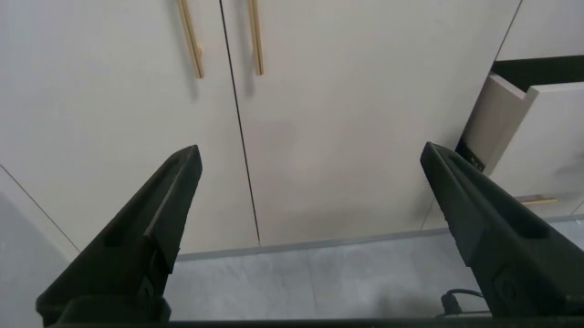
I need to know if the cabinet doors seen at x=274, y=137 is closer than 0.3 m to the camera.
no
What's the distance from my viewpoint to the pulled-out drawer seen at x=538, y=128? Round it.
42 cm
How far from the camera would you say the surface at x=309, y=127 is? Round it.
47 cm
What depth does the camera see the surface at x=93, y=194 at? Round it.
52 cm
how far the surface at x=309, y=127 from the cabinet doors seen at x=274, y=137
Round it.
6 cm
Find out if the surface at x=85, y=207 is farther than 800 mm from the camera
no
